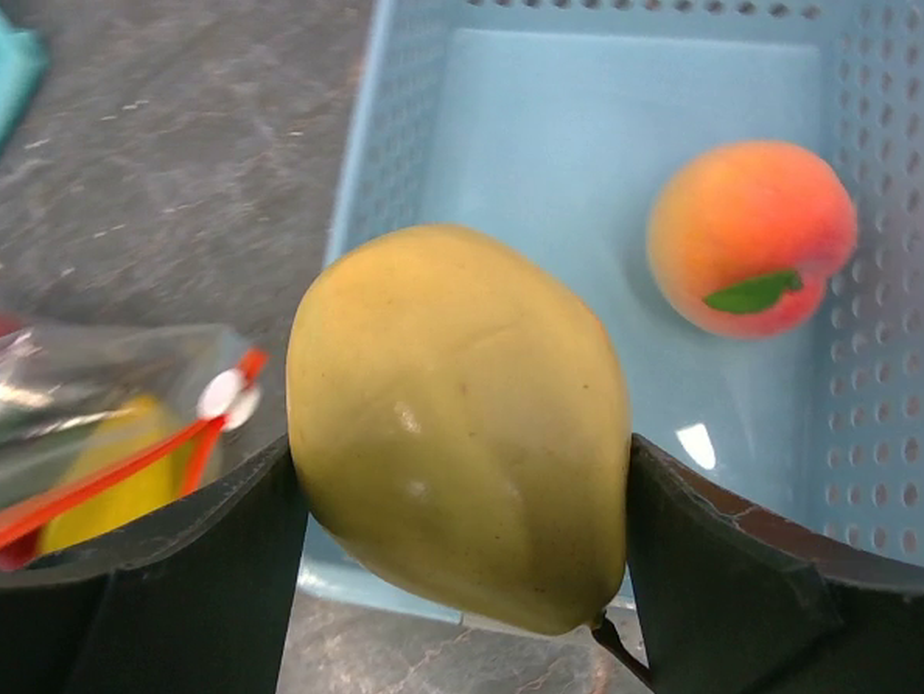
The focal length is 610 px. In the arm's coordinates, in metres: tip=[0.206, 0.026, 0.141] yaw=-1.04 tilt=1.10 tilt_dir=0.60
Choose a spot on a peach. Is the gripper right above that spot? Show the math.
Peach: at (753, 226)
Where the gripper would land: (463, 440)
Error right in the image ≈ 0.098 m
Error up in the image ≈ 0.084 m
Image right, in the arm's axes = (cos(yaw), sin(yaw)) = (cos(-1.04), sin(-1.04)) = (0.506, -0.862)
Image up, in the arm's axes = (-sin(yaw), cos(yaw)) = (0.862, 0.506)
Move = error right × image right + error up × image up = 0.098 × (0.506, -0.862) + 0.084 × (0.862, 0.506) = (0.122, -0.042) m
Target = tip + move = (0.206, 0.026) + (0.122, -0.042) = (0.328, -0.016) m
Length of the move = √(0.122² + (-0.042)²) = 0.129 m
Lined up (within 0.02 m)? 0.129 ≥ 0.02, so no
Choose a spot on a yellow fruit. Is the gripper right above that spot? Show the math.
Yellow fruit: at (459, 408)
Where the gripper would land: (463, 440)
Error right in the image ≈ 0.005 m
Error up in the image ≈ 0.001 m
Image right, in the arm's axes = (cos(yaw), sin(yaw)) = (cos(-1.04), sin(-1.04)) = (0.506, -0.862)
Image up, in the arm's axes = (-sin(yaw), cos(yaw)) = (0.862, 0.506)
Move = error right × image right + error up × image up = 0.005 × (0.506, -0.862) + 0.001 × (0.862, 0.506) = (0.003, -0.004) m
Target = tip + move = (0.206, 0.026) + (0.003, -0.004) = (0.209, 0.022) m
Length of the move = √(0.003² + (-0.004)²) = 0.005 m
Lined up (within 0.02 m)? 0.005 < 0.02, so yes
